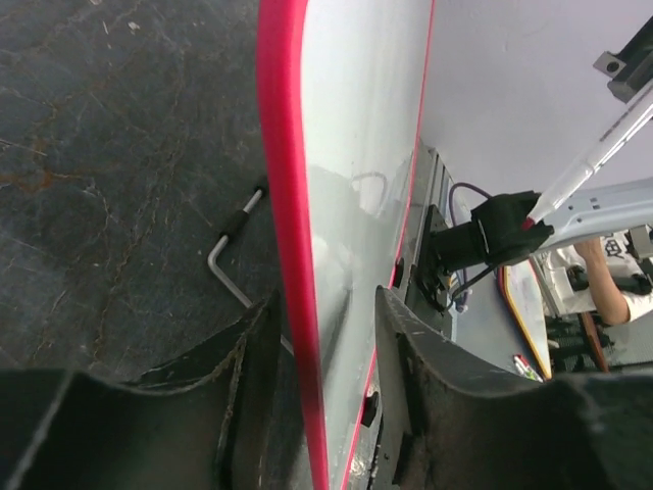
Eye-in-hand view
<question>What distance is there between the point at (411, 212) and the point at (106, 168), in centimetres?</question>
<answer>43.7 cm</answer>
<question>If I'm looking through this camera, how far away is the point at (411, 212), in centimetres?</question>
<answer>58.0 cm</answer>
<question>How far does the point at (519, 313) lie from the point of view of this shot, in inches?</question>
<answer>34.2 in</answer>
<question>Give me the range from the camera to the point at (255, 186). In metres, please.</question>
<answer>0.309 m</answer>
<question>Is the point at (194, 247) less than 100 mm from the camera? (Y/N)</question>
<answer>N</answer>
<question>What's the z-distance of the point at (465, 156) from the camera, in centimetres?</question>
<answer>81.4 cm</answer>
